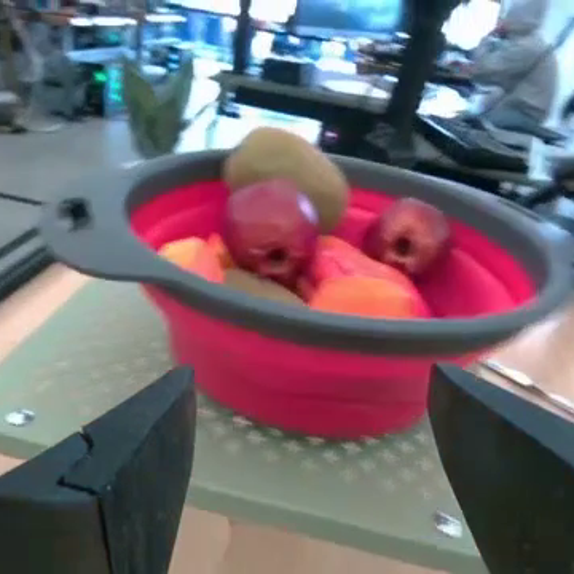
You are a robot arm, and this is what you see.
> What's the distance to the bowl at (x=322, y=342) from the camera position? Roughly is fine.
6 in
